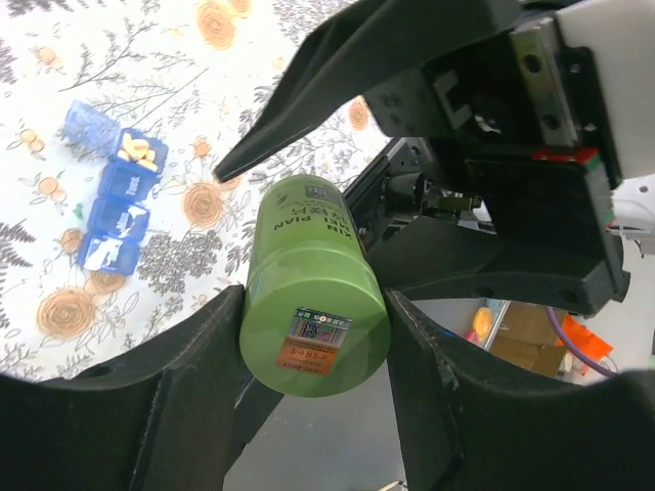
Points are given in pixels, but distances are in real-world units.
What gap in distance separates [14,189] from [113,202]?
0.206 feet

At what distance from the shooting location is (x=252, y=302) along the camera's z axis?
0.398 feet

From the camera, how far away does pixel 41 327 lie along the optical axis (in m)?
0.298

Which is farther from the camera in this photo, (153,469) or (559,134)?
(559,134)

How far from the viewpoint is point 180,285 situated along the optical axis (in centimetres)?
37.6

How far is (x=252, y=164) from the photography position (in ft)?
0.524

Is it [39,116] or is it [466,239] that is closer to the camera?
[466,239]

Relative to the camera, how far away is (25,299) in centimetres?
29.0

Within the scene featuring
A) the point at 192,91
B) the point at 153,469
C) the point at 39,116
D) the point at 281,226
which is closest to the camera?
the point at 153,469

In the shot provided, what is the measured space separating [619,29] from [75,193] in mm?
336

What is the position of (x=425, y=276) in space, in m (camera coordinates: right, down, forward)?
(0.048, 0.012, 0.182)

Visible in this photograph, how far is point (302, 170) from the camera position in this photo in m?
0.471

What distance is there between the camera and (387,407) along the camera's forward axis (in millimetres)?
647

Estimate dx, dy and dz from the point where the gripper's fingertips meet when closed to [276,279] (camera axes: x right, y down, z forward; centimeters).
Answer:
(-1.1, -0.9, -2.8)

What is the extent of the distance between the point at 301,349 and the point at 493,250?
0.323 ft

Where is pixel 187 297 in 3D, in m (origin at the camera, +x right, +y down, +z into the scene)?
(-0.126, 0.046, 0.382)

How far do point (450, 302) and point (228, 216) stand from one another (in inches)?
20.37

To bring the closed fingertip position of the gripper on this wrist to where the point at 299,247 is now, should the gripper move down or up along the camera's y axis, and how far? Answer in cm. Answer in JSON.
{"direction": "up", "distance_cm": 1.9}

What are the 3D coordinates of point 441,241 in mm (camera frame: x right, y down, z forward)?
(60, -4, 197)

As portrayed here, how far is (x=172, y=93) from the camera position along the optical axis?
1.163 ft

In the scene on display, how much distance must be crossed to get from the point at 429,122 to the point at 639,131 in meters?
0.070

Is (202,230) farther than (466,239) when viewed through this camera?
Yes

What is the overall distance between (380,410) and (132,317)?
1.418 ft

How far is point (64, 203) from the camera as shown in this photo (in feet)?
0.993

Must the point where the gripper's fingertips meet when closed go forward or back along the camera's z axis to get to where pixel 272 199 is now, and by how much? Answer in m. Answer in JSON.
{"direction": "forward", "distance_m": 0.038}

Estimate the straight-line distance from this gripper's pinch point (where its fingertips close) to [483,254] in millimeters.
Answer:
78

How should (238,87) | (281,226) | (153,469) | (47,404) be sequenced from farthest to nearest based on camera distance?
(238,87) > (281,226) > (153,469) > (47,404)
